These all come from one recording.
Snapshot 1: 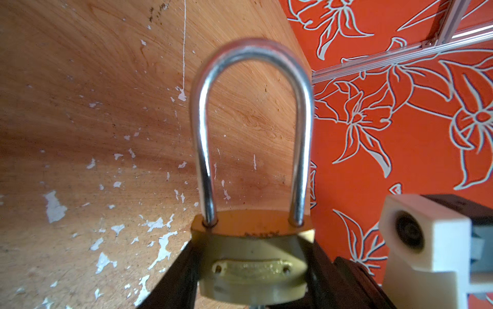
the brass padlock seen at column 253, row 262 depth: 0.074 meters
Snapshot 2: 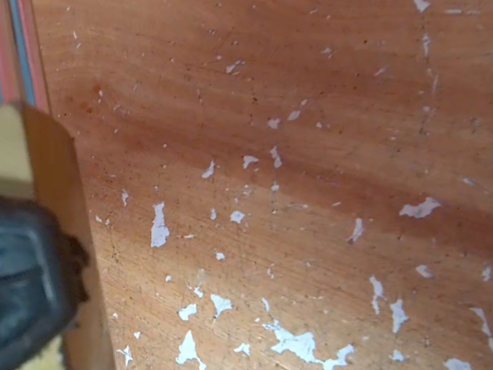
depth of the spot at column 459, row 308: 0.186 meters
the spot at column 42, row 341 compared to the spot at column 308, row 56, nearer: the spot at column 42, row 341
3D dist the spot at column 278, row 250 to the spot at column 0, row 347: 0.159 meters
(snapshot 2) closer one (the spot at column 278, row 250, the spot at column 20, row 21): the spot at column 20, row 21
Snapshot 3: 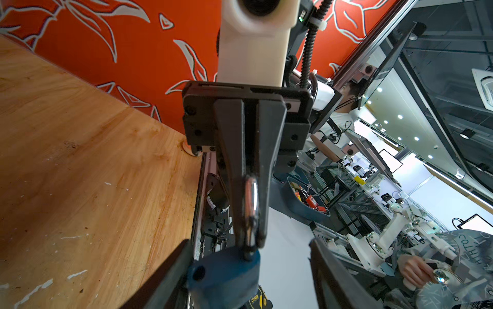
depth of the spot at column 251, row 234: 0.078 meters
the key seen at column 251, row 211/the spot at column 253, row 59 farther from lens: the spot at column 253, row 59
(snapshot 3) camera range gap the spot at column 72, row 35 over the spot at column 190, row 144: 0.361 meters
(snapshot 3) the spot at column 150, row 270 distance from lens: 0.280 meters
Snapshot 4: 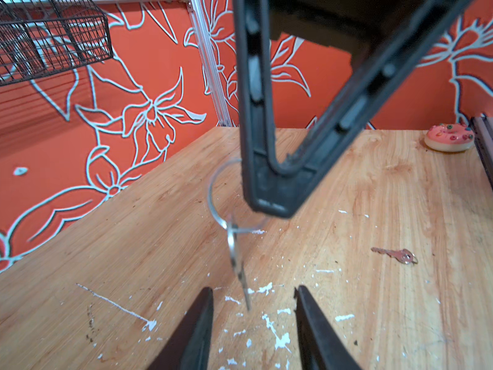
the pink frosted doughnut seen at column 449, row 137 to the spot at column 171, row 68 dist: 0.712 meters
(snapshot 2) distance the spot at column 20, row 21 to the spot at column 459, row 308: 0.164 meters
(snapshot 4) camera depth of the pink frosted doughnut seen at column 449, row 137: 0.358 meters
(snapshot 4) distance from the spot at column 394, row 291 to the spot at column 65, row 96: 0.670 meters
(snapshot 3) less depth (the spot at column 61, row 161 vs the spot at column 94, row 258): the spot at column 94, row 258
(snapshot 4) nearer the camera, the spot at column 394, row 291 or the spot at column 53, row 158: the spot at column 394, row 291
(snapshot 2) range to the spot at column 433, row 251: 0.192 meters
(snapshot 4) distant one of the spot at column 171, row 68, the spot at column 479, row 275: the spot at column 171, row 68
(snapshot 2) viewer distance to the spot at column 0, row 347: 0.055 meters
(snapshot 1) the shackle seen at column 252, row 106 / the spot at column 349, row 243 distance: 0.574 meters
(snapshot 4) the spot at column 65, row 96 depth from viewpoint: 0.461 meters
